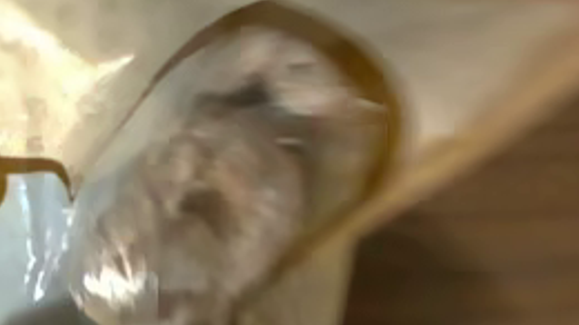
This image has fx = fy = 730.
Input: Can you tell how far pixel 575,317 is from the camera?
Output: 18.6 centimetres
Input: What is the distance between the camera and pixel 94,7?
Output: 14.9 centimetres
Input: How far off is pixel 332,92 from whoever took this picture?
Output: 14.9 centimetres
Input: Estimate how far pixel 526,92 lies from pixel 575,317 in the physical scene.
Output: 5.8 centimetres
Input: What is the depth value of pixel 435,266?
Output: 17.8 centimetres
Input: Work out how far pixel 526,92 is from the camera's viewpoint.
Output: 16.7 centimetres
Input: What's the camera's distance to pixel 337,303?
Output: 17.8 centimetres
Input: Find out if pixel 568,245 is farther than 9.7 centimetres from the camera
Output: yep
